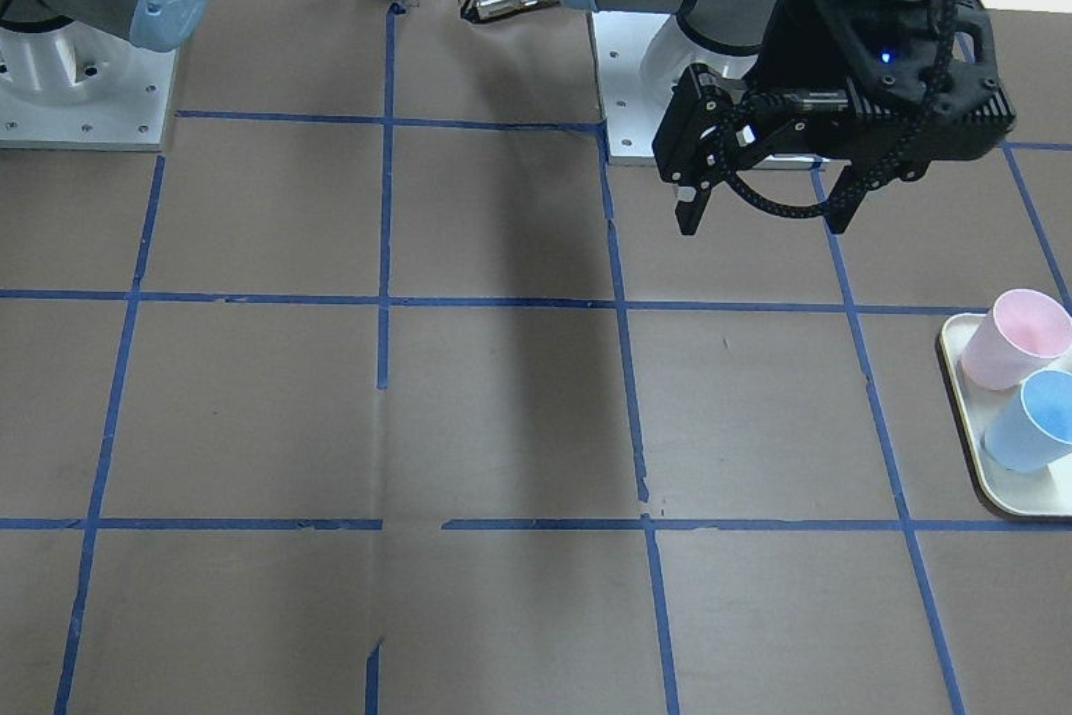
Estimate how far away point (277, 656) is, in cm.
79.4
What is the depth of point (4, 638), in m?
0.792
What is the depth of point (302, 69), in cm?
113.3
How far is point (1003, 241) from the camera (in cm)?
104.4
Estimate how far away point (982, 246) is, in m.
1.039
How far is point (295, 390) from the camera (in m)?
0.913
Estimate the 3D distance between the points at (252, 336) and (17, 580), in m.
0.301
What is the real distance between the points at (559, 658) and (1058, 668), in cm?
42.7
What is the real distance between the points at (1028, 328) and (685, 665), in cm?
48.1
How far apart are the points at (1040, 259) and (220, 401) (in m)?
0.876
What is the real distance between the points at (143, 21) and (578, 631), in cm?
67.4
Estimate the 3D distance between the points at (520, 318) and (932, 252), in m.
0.459
